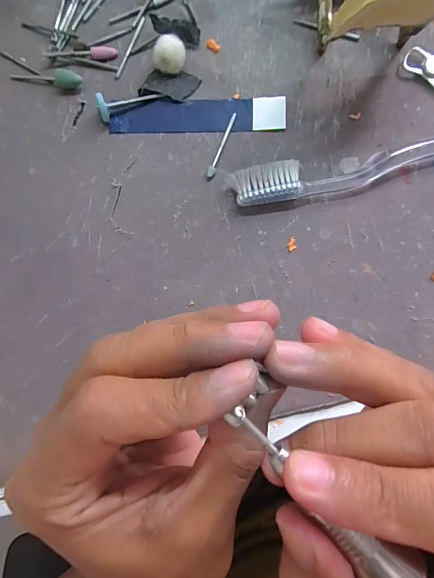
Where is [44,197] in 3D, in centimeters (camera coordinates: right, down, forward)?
(-10.0, -5.2, 21.4)

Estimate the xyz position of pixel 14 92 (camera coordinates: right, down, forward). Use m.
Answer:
(-0.123, -0.119, 0.229)

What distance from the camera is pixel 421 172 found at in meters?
0.20

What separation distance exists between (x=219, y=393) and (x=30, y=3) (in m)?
0.28

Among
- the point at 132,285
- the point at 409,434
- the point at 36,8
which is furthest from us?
the point at 36,8

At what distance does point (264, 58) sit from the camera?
0.744 ft

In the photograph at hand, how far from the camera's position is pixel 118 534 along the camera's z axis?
0.11 metres

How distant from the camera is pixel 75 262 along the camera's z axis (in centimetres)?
20.3

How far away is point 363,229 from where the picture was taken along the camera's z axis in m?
0.20

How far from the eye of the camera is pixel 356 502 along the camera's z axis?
84 mm

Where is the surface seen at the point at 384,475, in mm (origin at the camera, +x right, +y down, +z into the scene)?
(42, 47, 87)

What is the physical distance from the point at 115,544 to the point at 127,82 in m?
0.24

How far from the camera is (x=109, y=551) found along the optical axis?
109 millimetres

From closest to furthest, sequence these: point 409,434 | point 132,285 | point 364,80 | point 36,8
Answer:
point 409,434, point 132,285, point 364,80, point 36,8

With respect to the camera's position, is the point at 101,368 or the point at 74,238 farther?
the point at 74,238

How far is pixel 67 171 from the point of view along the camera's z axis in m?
0.22

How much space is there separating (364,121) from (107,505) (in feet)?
0.75

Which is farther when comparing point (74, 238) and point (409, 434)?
point (74, 238)

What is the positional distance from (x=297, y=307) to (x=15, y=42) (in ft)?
0.79

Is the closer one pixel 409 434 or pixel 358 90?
pixel 409 434

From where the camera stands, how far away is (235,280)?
19.7 centimetres

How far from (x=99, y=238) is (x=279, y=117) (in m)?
0.12

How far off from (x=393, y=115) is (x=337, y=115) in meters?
0.03
